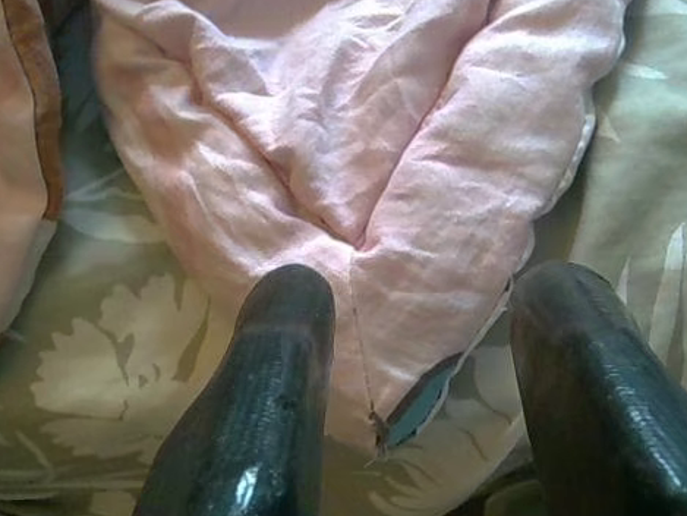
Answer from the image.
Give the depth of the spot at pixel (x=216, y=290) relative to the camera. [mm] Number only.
187
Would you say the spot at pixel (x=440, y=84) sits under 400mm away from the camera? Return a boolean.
true
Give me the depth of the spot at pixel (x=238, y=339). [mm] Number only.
80
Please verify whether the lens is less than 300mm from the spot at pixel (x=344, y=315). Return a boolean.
true
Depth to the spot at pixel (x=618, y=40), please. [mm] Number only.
195
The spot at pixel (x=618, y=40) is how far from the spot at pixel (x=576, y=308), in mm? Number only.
152
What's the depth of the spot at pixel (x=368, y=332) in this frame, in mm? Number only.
172
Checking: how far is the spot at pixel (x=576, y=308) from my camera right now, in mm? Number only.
81
